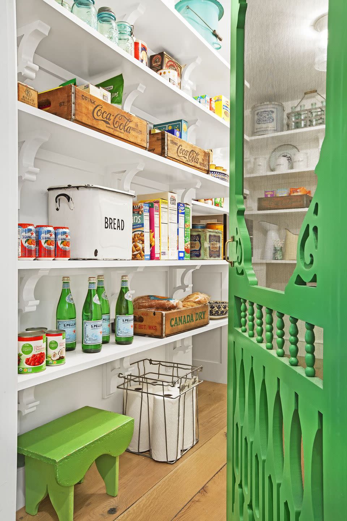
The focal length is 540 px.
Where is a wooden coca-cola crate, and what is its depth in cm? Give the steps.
Position in the image: (94, 114)
Edge pixels: (40, 92), (148, 136)
Size in pixels = √((148 − 40)² + (136 − 92)²) = 117 px
Physical size ≈ 39.1 cm
Depth = focal length × physical size / size in pixels = 540 × 39.1 / 117 = 180.5 cm
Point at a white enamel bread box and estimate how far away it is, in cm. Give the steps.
Position in the image: (93, 220)
Edge pixels: (49, 187), (130, 247)
Size in pixels = √((130 − 49)² + (247 − 187)²) = 101 px
Physical size ≈ 35.3 cm
Depth = focal length × physical size / size in pixels = 540 × 35.3 / 101 = 188.7 cm
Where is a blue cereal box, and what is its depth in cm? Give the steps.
Position in the image: (141, 232)
Edge pixels: (140, 202), (141, 260)
Size in pixels = √((141 − 140)² + (260 − 202)²) = 58 px
Physical size ≈ 22.7 cm
Depth = focal length × physical size / size in pixels = 540 × 22.7 / 58 = 211.3 cm
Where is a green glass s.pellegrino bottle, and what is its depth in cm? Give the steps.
Position in the image: (92, 320)
Edge pixels: (91, 352), (92, 276)
Size in pixels = √((92 − 91)² + (352 − 276)²) = 76 px
Physical size ≈ 27.1 cm
Depth = focal length × physical size / size in pixels = 540 × 27.1 / 76 = 192.6 cm
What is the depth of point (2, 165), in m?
1.545
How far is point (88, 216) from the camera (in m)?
1.857
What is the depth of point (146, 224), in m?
2.151
